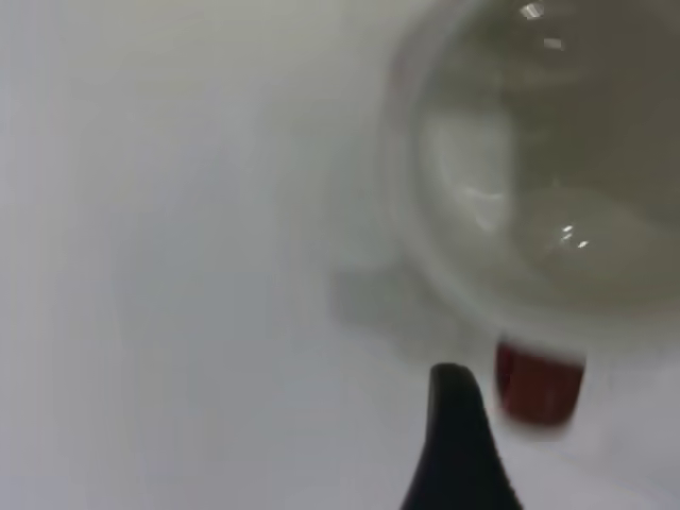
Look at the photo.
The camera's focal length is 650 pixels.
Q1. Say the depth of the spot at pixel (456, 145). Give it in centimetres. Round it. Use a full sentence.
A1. From the lens, the spot at pixel (456, 145) is about 23 centimeters away.

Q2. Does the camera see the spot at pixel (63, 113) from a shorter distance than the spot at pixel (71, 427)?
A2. yes

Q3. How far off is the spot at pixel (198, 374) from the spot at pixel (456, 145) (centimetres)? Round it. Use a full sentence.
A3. The real-world distance between the spot at pixel (456, 145) and the spot at pixel (198, 374) is approximately 15 centimeters.

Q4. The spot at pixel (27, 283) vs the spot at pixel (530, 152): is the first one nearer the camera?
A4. no

